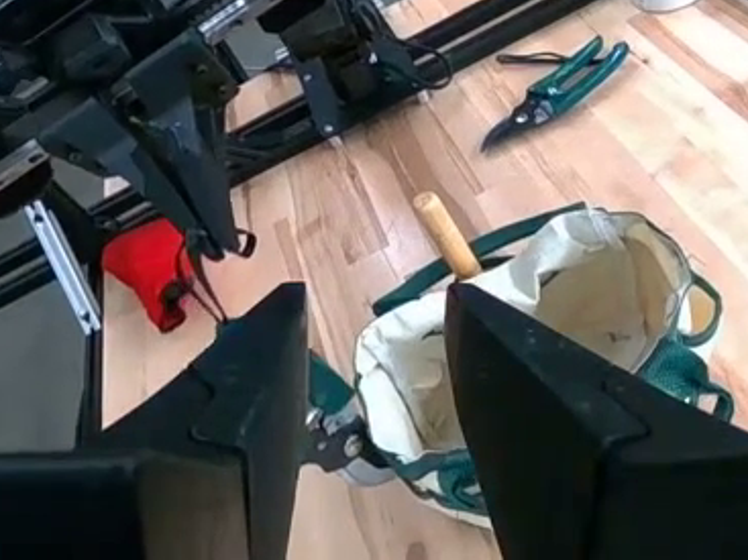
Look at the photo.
1. Is the bag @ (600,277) at a distance of less than 20 cm from the tips of the gripper fingers? Yes or no?
No
